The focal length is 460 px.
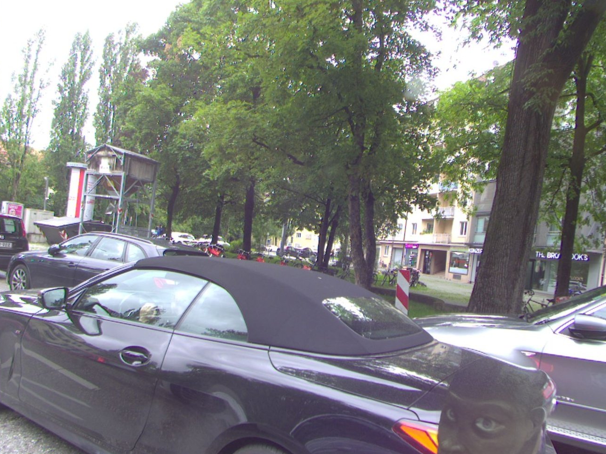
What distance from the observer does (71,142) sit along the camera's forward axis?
205 ft

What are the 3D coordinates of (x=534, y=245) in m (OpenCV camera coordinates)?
(4.85, 0.37, 9.67)

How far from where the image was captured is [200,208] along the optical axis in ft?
104

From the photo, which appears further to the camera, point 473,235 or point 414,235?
point 414,235

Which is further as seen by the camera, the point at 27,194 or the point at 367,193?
the point at 27,194

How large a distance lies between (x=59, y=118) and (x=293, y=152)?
59.8 meters

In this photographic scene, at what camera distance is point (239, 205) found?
104 feet

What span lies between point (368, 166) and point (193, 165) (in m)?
8.96

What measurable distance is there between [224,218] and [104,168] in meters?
16.4

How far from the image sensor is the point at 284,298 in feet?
8.04

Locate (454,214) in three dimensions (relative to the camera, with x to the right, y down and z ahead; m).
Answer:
(15.37, -1.13, 47.14)

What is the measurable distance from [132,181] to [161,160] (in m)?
3.53

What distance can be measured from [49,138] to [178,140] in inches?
2179

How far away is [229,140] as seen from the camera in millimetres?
10890

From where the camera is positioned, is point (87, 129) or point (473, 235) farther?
point (87, 129)

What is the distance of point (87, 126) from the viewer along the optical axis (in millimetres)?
64646

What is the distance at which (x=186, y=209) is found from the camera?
33508mm

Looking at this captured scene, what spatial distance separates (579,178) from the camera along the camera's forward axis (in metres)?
15.9

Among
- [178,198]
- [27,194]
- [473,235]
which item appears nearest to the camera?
[178,198]

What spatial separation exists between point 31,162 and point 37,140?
6334mm

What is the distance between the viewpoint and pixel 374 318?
2857 millimetres

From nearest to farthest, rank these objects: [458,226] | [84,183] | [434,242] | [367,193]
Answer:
[367,193], [84,183], [458,226], [434,242]

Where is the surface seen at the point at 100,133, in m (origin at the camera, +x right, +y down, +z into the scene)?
(-28.70, -12.77, 66.59)
